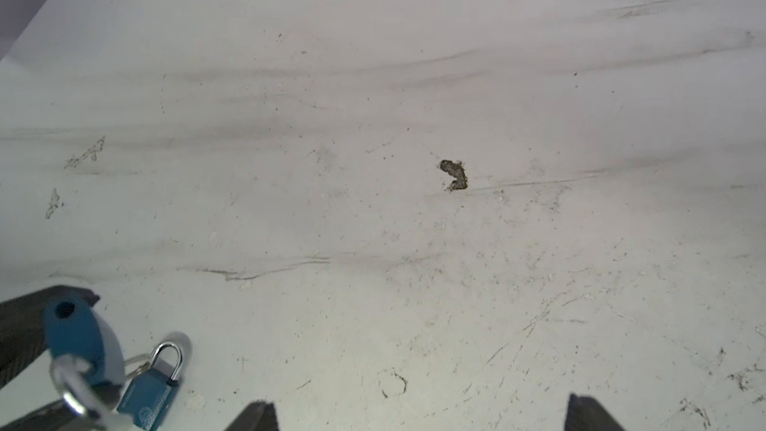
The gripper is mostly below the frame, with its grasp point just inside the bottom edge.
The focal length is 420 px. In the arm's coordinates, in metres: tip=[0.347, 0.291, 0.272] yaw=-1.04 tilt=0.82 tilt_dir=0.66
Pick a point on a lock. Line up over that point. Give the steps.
Lock: pixel (150, 391)
Where the gripper would land: (454, 363)
Offset right in the image ≈ -0.245 m
Offset up in the image ≈ -0.018 m
Image right, in the arm's axes = (cos(yaw), sin(yaw)) = (cos(-1.04), sin(-1.04)) = (0.506, -0.862)
Image up, in the arm's axes = (-sin(yaw), cos(yaw)) = (0.862, 0.506)
Move = offset right × image right + offset up × image up = -0.245 × (0.506, -0.862) + (-0.018) × (0.862, 0.506) = (-0.139, 0.202) m
Goal = tip + move = (0.347, 0.291) + (-0.139, 0.202) = (0.208, 0.493) m
Length of the move = √((-0.139)² + 0.202²) = 0.245 m
Lined up before the move (within 0.02 m)? 0.245 ≥ 0.02, so no
